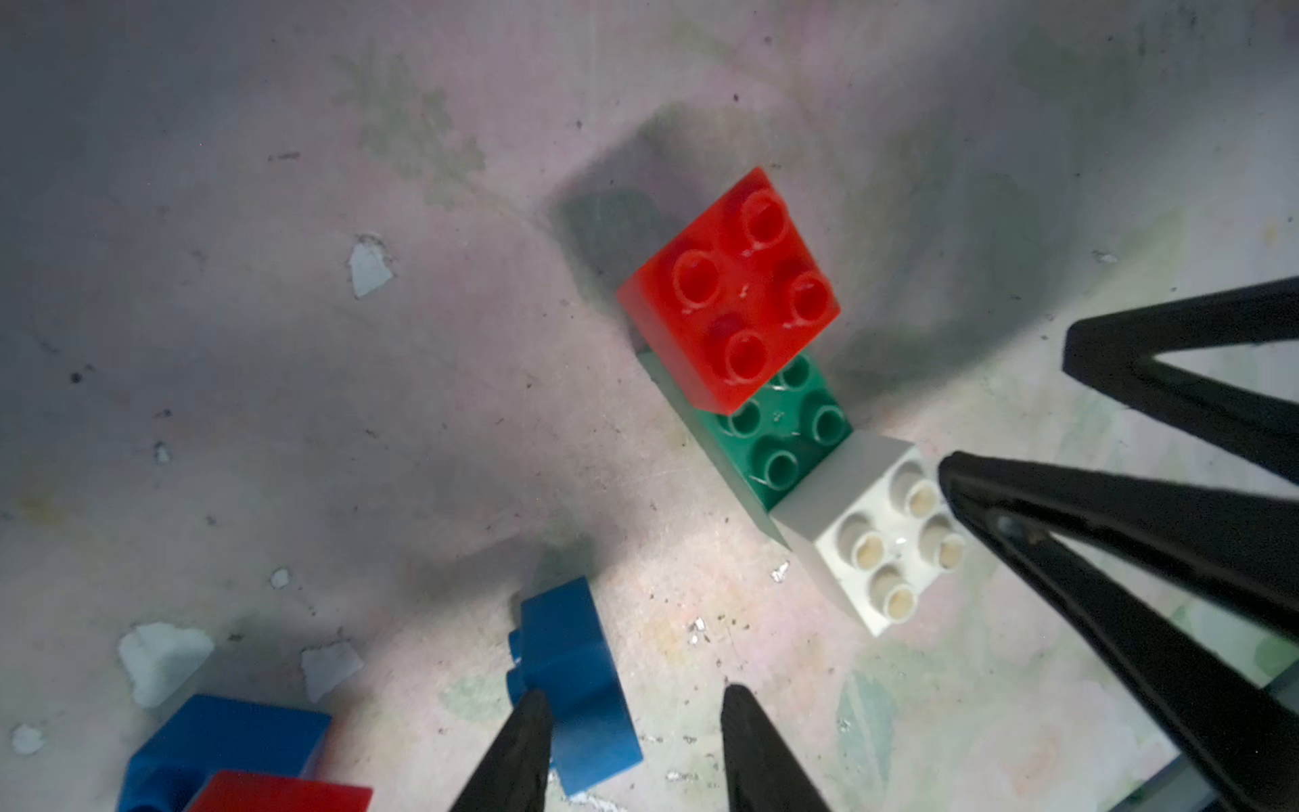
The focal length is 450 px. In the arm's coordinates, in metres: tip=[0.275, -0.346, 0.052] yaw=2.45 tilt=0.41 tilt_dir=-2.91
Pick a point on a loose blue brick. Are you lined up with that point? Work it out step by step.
Loose blue brick: pixel (572, 682)
Where the gripper would land: (627, 673)
Error right in the image ≈ -0.012 m
Error up in the image ≈ 0.000 m
Image right, in the arm's axes = (cos(yaw), sin(yaw)) = (cos(2.45), sin(2.45)) = (-0.770, 0.638)
Image up, in the arm's axes = (-sin(yaw), cos(yaw)) = (-0.638, -0.770)
Move = error right × image right + error up × image up = -0.012 × (-0.770, 0.638) + 0.000 × (-0.638, -0.770) = (0.009, -0.008) m
New position = tip + move = (0.275, -0.346) + (0.009, -0.008) = (0.284, -0.354) m
Length of the move = √(0.009² + (-0.008)²) = 0.012 m
Lined up (within 0.02 m)? 0.012 < 0.02, so yes
